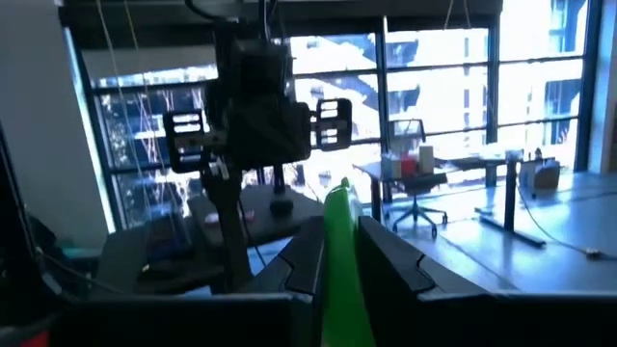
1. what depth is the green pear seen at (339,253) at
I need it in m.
0.093m
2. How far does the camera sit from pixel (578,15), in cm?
403.1cm
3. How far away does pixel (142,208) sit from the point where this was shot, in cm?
342.3cm
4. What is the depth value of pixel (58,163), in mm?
2914mm
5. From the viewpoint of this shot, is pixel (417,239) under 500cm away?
yep
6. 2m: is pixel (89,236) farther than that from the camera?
yep
